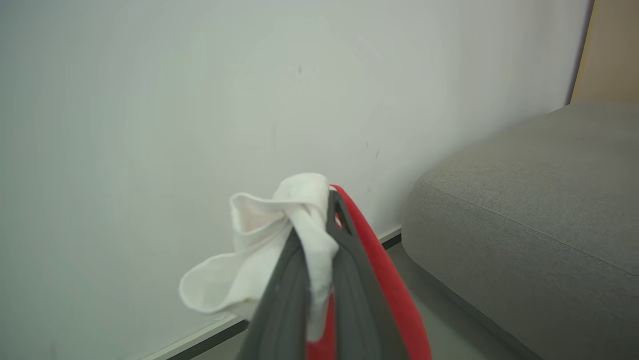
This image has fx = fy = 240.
1. Does the camera see the spot at pixel x=540, y=51 from a shorter distance than the spot at pixel x=468, y=70? Format: JSON
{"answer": false}
2. Find the distance between the spot at pixel x=301, y=107 and the camera. Report lengths in inches. No need to be exact. Format: JSON
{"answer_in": 20}
3. Depth check: which is nearer the camera, the spot at pixel x=357, y=76 or the spot at pixel x=565, y=323? Format: JSON
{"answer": "spot at pixel x=565, y=323"}
